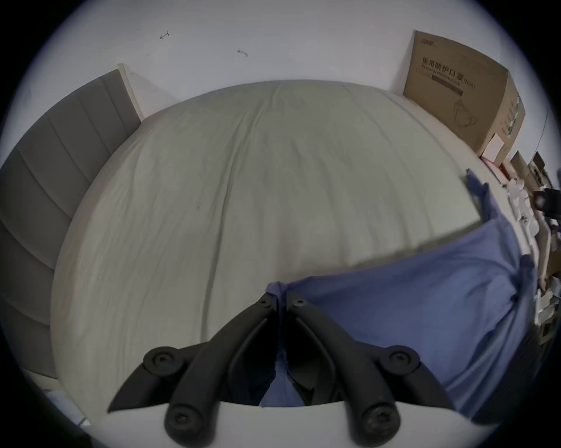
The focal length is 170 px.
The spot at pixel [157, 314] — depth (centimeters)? 12.0 cm
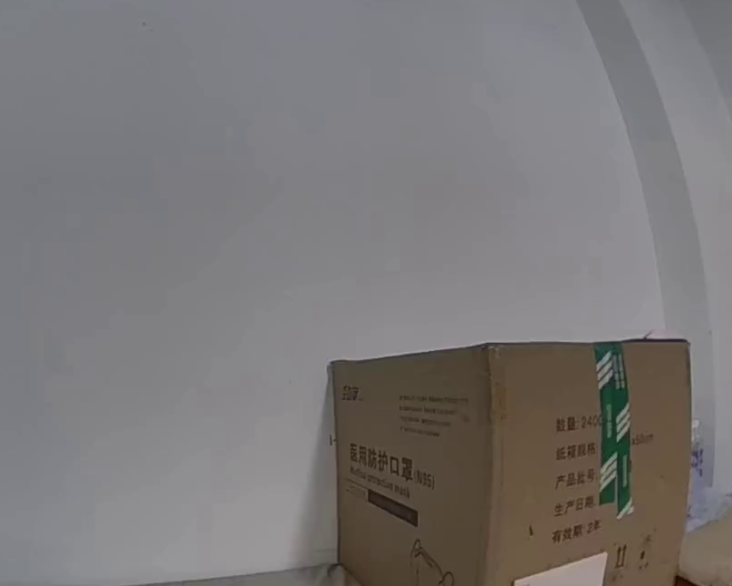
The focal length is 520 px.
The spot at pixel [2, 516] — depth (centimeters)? 84.5 cm
